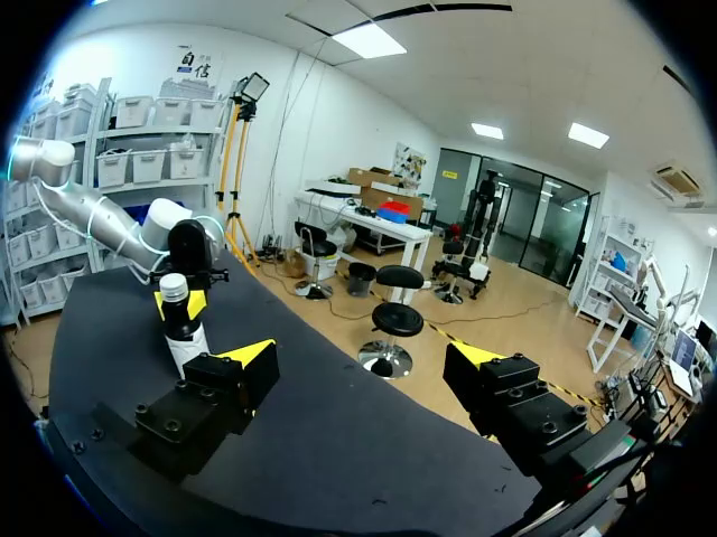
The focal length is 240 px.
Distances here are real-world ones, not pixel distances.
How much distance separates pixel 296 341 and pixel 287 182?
2.38 metres

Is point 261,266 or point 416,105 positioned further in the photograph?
point 416,105

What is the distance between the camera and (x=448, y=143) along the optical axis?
4436mm

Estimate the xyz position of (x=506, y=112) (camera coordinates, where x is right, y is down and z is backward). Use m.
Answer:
(1.866, -2.026, -2.178)

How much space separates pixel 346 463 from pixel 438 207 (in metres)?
5.24

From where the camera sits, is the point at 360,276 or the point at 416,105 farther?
the point at 416,105

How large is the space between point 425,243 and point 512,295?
1826 mm

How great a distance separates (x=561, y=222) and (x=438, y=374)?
4.09 metres

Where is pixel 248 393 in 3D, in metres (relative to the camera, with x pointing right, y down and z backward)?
(-0.045, 0.049, -0.074)

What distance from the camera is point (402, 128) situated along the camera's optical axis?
3442mm

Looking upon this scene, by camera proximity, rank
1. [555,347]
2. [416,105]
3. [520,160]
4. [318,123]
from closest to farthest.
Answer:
[555,347] → [318,123] → [416,105] → [520,160]

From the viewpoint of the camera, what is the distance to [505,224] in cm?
408.6

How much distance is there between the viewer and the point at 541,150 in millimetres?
2804

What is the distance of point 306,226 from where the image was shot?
5.614 ft

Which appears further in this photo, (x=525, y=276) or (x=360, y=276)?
(x=525, y=276)

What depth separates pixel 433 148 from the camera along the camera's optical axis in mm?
4344

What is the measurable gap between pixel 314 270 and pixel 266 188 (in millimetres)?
1082

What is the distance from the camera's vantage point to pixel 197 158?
4.191ft

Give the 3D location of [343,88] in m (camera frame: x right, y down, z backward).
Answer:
(-0.268, -2.255, -2.363)

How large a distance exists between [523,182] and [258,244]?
4689 mm

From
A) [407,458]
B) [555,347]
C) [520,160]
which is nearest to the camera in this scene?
[407,458]

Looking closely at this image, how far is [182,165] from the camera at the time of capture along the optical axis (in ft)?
3.96

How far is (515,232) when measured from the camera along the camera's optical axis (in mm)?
3974
